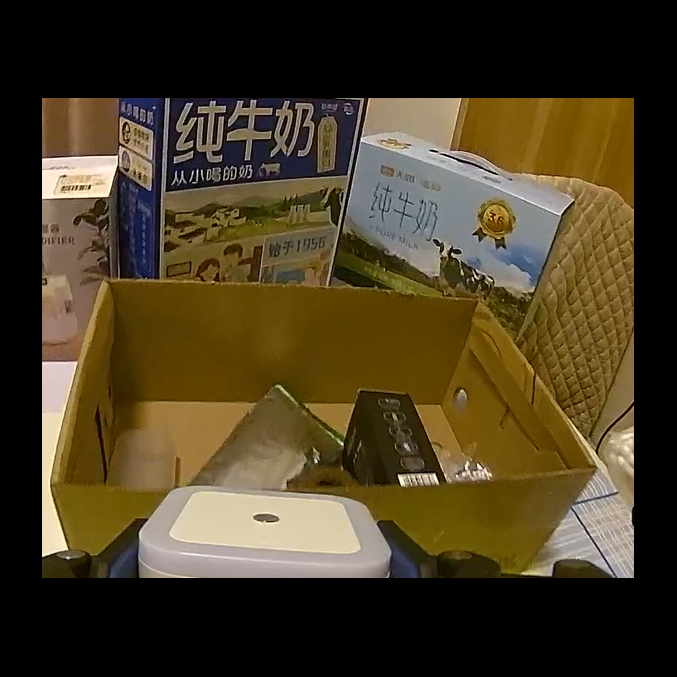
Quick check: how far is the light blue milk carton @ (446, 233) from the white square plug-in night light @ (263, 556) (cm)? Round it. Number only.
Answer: 58
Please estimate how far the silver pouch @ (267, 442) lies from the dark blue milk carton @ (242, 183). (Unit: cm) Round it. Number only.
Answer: 23
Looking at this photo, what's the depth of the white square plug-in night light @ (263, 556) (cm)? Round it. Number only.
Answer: 11
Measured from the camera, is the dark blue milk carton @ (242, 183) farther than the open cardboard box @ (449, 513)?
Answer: yes
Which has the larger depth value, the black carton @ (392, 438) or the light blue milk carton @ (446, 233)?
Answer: light blue milk carton
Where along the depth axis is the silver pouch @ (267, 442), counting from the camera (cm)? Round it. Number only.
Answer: 40
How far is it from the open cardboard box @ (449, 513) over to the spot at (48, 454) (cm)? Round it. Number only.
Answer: 32
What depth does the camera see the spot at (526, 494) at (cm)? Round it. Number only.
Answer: 31
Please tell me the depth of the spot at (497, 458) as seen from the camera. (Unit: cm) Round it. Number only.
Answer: 44
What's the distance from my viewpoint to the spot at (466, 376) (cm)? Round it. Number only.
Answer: 50
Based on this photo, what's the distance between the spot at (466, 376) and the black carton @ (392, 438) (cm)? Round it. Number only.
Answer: 15
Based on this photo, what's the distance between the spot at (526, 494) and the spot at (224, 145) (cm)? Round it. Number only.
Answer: 36
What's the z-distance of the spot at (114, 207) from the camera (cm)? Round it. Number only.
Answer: 45
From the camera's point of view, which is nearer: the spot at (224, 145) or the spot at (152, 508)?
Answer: spot at (152, 508)
